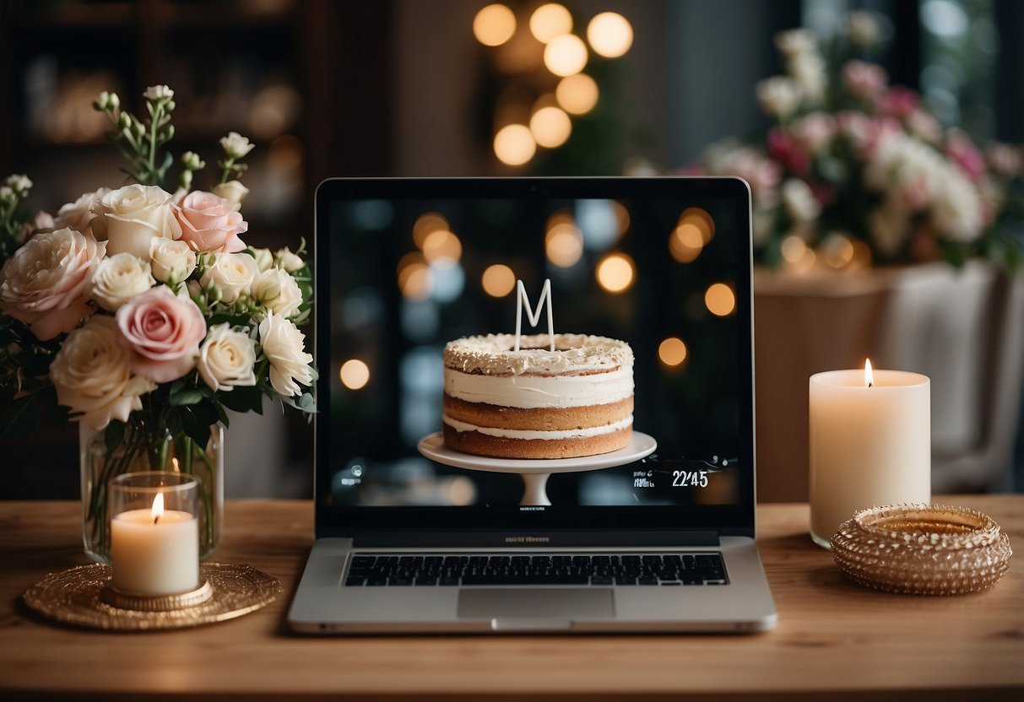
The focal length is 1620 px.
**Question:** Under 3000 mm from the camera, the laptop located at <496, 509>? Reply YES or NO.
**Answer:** YES

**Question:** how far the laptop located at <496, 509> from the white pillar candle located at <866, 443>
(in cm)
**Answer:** 26.2 cm

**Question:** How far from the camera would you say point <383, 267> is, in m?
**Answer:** 1.169 m

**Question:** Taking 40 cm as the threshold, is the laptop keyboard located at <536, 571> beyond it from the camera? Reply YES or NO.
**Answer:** YES

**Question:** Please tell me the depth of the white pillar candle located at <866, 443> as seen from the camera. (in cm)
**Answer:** 113.5 cm

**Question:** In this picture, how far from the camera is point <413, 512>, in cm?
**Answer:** 113.2 cm

